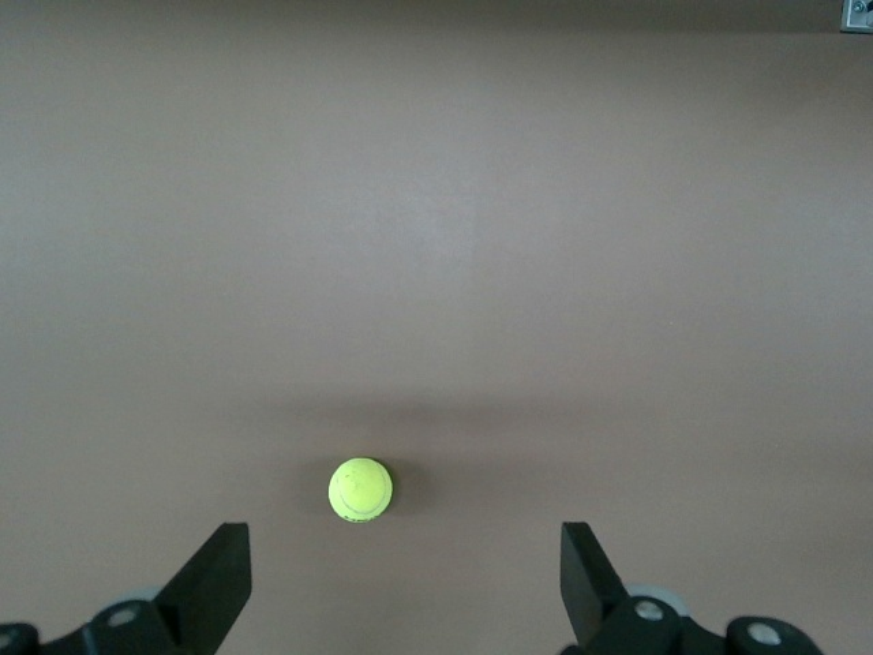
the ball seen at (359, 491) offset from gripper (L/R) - left 7cm
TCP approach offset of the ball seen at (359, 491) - 36cm
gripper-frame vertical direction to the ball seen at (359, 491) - down
